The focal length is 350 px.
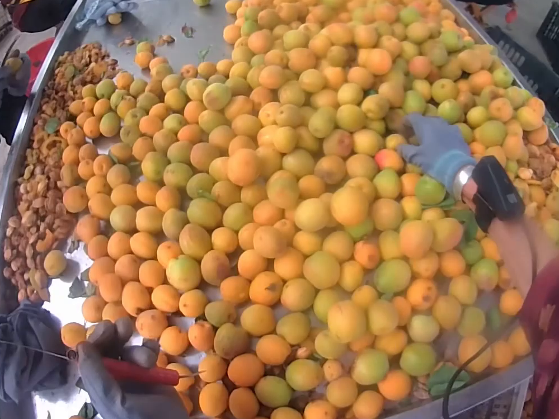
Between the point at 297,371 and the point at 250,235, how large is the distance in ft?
0.592

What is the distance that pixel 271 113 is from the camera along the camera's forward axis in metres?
0.522

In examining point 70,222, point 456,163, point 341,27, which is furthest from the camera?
point 341,27

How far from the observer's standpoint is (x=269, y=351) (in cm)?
37.3

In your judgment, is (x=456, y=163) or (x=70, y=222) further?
(x=70, y=222)

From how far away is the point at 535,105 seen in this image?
474mm

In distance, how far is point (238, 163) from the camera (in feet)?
1.491

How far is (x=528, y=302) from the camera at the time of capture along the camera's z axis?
0.266 m

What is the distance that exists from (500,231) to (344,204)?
0.190 metres

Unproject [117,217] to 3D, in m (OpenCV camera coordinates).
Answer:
(-0.234, 0.010, 0.457)

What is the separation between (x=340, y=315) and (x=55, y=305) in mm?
415

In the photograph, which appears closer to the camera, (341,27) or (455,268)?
(455,268)

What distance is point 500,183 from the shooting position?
0.962 ft

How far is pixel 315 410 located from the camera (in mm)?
334

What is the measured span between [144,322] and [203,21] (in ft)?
2.268

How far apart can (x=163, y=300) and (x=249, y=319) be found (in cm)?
11.2

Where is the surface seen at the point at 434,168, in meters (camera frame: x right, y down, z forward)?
(0.197, -0.053, 0.407)

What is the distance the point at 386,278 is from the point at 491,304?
0.166m

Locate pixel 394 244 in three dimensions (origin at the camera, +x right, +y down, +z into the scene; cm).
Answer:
(14.6, 4.5, 42.1)

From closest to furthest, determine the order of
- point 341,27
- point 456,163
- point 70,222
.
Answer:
point 456,163, point 70,222, point 341,27

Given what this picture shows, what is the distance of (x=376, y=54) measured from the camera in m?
0.508

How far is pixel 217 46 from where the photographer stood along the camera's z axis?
0.680m
